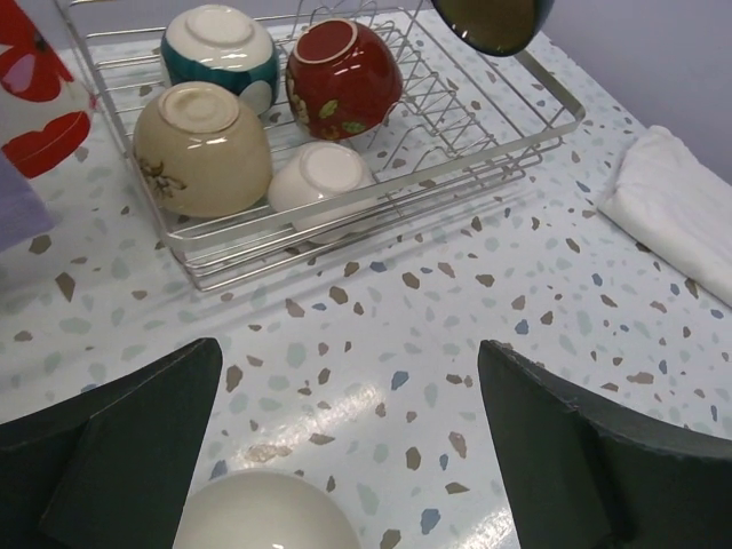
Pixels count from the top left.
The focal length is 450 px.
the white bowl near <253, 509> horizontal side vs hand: Left
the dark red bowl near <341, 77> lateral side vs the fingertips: Left
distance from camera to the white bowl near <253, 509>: 0.274 m
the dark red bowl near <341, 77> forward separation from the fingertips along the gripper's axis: 0.302 m
